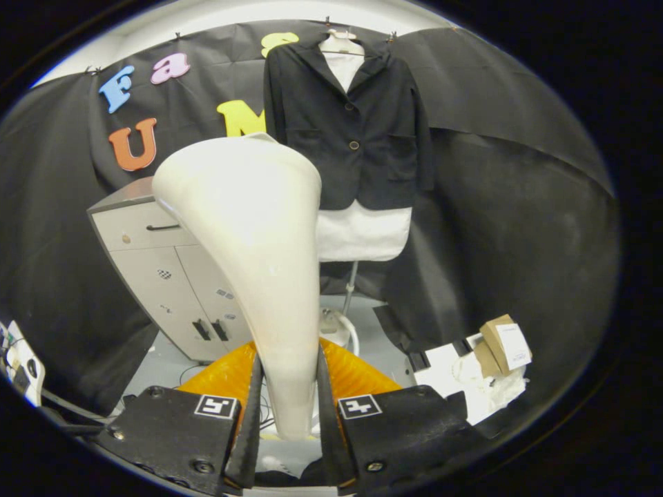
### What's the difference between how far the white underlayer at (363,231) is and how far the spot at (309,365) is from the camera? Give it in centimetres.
around 50.8 cm

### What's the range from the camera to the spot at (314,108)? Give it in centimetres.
around 42.8 cm

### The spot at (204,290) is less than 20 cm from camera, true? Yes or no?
no

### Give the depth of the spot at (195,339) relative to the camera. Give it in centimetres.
around 62.6 cm

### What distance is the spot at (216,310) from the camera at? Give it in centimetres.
around 55.6 cm

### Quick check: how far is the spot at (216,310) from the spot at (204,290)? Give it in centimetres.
around 9.3 cm

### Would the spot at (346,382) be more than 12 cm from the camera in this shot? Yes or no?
no

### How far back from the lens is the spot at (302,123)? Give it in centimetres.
around 44.6 cm

